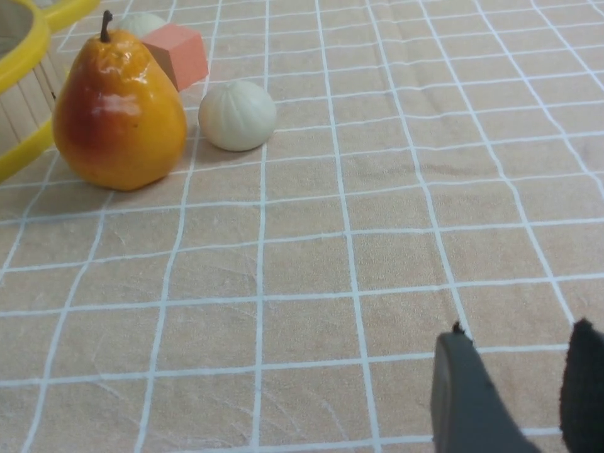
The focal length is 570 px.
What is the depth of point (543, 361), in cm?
23.9
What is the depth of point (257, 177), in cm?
35.2
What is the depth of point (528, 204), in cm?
31.0
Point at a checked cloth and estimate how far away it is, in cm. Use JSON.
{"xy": [382, 189], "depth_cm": 33.2}
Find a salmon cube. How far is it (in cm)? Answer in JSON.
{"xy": [177, 53], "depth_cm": 41.9}
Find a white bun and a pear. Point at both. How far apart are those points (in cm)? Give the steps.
White bun: pixel (238, 115), depth ≈ 35.7 cm
Pear: pixel (117, 114), depth ≈ 30.8 cm
Gap across the image ≈ 6.1 cm
Depth gap = 35.7 − 30.8 = 4.9 cm
Distance = √(gap across the image² + depth gap²) = √(6.1² + 4.9²) = 7.8 cm
